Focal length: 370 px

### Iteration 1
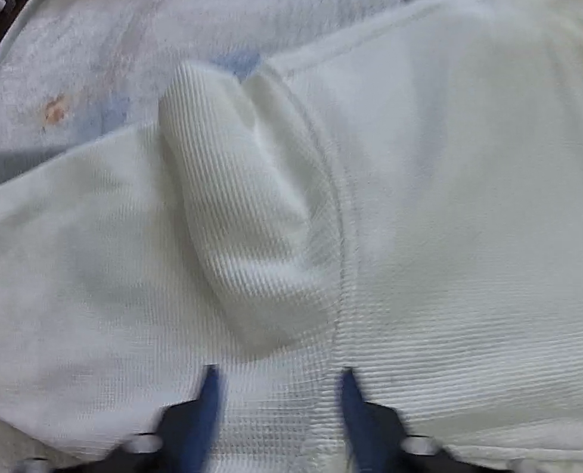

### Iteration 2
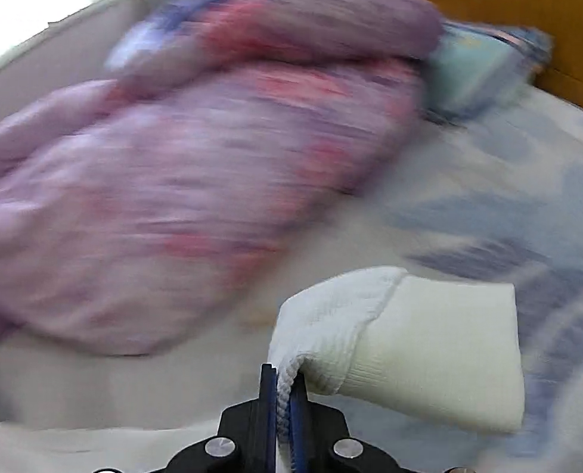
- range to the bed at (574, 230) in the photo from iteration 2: 40.9 cm
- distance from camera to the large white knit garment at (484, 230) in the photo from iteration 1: 18.4 cm
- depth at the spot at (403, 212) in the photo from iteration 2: 49.4 cm
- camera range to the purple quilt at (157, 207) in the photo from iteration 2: 43.5 cm
